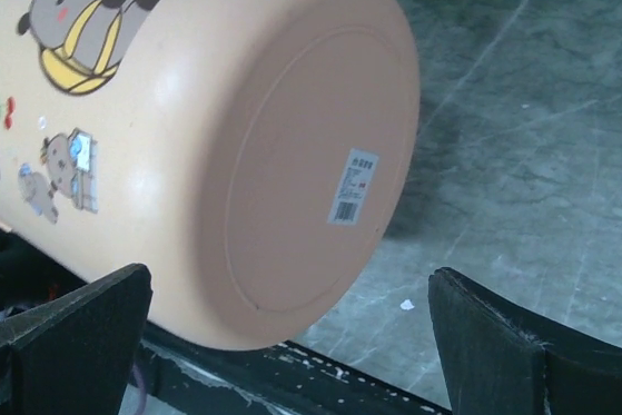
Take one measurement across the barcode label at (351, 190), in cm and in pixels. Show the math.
Real size ≈ 3.9 cm
Edge pixels: (341, 223), (364, 151)
Size in the image = √((364 - 341)² + (223 - 151)²) = 76 px
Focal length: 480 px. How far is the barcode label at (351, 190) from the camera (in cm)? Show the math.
Distance from the camera = focal length × real size / size in the image = 480 × 3.9 / 76 = 24.6 cm
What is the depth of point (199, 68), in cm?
16.7
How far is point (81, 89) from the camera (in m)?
0.188
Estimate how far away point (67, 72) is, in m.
0.193
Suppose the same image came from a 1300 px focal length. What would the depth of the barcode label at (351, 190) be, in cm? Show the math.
Distance from the camera = focal length × real size / size in the image = 1300 × 3.9 / 76 = 66.7 cm
